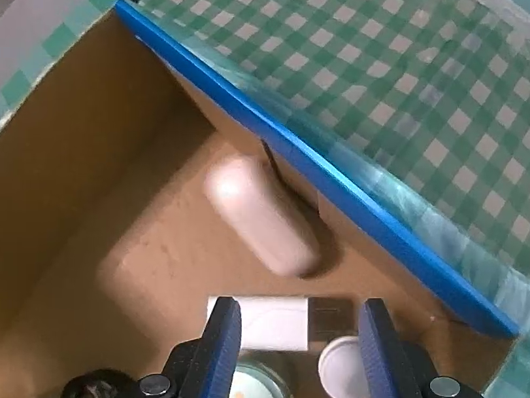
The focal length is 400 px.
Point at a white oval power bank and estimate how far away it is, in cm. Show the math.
Position in the image: (244, 191)
Opposite edges: (219, 162), (309, 271)
Apparent size = √((309 - 219)² + (271 - 162)²) = 141 px
Real size ≈ 8.0 cm
Depth = focal length · real size / apparent size = 400 · 8.0 / 141 = 22.7 cm
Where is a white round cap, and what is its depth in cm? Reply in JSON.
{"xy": [342, 374], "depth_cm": 17.1}
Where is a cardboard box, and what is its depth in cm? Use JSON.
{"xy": [80, 250], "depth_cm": 25.3}
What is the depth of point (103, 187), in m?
0.253
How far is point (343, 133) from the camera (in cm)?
60.0
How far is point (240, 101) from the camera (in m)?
0.142
